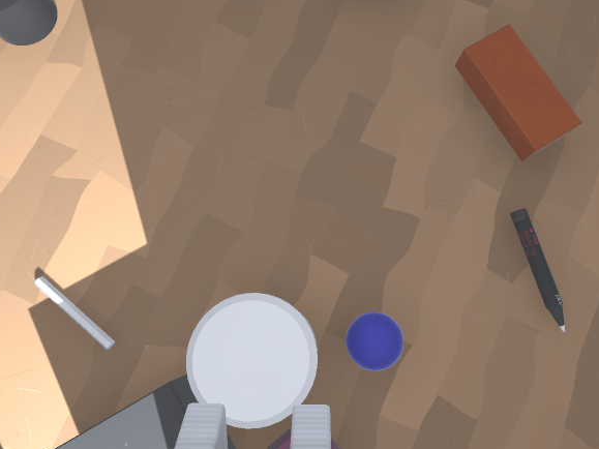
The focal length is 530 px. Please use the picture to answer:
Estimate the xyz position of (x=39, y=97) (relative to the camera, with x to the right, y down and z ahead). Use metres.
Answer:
(-0.205, -0.100, 0.424)

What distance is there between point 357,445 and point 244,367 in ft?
0.50

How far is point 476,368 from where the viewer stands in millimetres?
377

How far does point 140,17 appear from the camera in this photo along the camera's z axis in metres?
0.43

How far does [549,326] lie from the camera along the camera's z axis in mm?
381

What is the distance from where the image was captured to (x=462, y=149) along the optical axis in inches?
16.04

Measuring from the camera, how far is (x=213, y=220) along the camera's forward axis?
1.319 ft

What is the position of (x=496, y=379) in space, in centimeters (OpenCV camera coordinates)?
(14.1, 11.1, 37.5)

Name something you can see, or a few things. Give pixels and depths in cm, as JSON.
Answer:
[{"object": "can", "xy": [252, 359], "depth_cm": 26.4}, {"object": "marker", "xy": [538, 265], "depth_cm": 37.7}, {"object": "ball", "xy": [375, 341], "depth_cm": 34.4}, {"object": "block", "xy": [516, 92], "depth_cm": 38.4}]

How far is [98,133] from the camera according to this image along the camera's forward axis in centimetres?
41.7

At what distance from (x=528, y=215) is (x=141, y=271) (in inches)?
11.44

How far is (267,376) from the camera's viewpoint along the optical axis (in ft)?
0.86

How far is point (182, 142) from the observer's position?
0.41m

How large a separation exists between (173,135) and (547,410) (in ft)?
1.13
